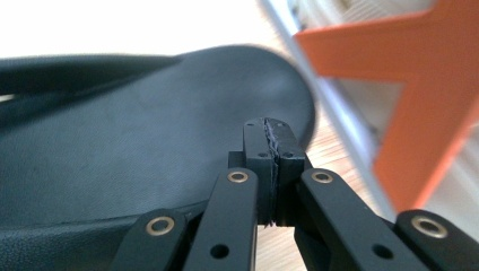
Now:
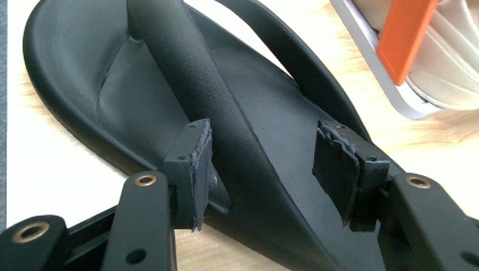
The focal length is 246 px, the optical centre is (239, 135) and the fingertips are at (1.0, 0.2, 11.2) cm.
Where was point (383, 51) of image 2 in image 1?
[382, 169]
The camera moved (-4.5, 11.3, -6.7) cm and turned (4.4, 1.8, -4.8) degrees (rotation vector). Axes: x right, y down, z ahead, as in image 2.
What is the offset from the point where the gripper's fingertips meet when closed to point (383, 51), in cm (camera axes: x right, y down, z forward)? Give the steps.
Same point in image 1: (382, 169)
Lens distortion: small
Corrected for the turn = (382, 169) rotated by (-4.4, -1.8, 4.8) degrees = (370, 199)
Parallax in y = 199 - 51 = 148 px
Pixels from centre = 199 - 135 = 64 px
Depth = (focal length * move down - pixels from centre * move ahead) / parallax = (246 * 11.3 - 64 * (-6.7)) / 148 = (2779.8 - (-428.8)) / 148 = 3208.6 / 148 = 21.7 cm
Right of the camera = (x - centre x) * depth / focal length = (383 - 239) * 21.7 / 246 = 12.7 cm
Down from the camera = (y - centre y) * depth / focal length = (51 - 135) * 21.7 / 246 = -7.4 cm
From the fingertips = (right, down, depth) - fingertips = (12.7, -7.4, 21.7) - (1.0, 0.2, 11.2) = (11.7, -7.6, 10.5) cm
Between the fingers? no
